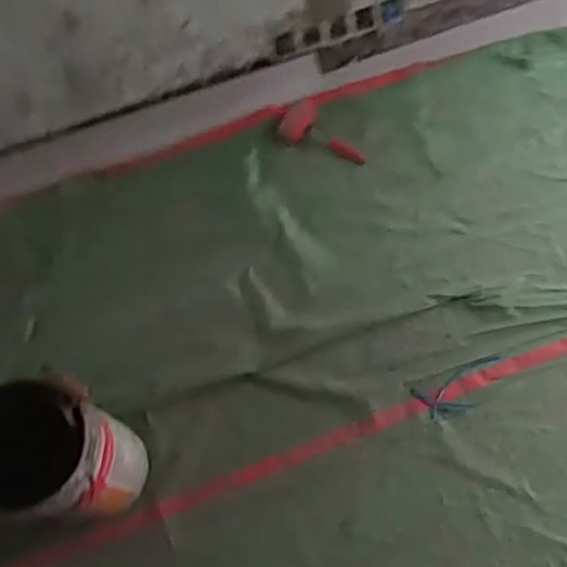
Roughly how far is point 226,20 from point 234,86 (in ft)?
0.777

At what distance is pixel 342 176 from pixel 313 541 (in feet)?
3.793

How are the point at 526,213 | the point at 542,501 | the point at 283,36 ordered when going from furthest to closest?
1. the point at 283,36
2. the point at 526,213
3. the point at 542,501

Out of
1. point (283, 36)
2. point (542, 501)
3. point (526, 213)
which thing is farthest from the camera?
point (283, 36)

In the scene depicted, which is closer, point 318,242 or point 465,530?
point 465,530

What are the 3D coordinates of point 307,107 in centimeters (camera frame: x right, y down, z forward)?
(10.0, -54.0, 216.8)

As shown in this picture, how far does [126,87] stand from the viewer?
2.085 meters

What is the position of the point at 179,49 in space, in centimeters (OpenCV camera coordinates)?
(-25.8, -62.4, 202.3)

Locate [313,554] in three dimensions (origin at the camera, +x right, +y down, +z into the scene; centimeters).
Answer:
(6.7, 70.8, 152.0)

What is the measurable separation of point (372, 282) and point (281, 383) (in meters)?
0.404

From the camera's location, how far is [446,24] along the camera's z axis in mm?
2197

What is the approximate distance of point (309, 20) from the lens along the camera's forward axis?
6.750 feet

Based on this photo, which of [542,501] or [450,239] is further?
[450,239]

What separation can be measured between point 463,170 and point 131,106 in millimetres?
1018

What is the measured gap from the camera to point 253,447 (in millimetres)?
1741

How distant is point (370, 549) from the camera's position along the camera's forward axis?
1.482 meters

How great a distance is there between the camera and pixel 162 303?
207.1cm

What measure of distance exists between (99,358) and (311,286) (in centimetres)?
67.6

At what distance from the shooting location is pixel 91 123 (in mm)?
2189

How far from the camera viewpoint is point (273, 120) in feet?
7.092

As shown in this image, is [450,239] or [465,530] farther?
[450,239]

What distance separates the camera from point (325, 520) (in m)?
1.550

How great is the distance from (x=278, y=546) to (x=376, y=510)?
28.0 cm
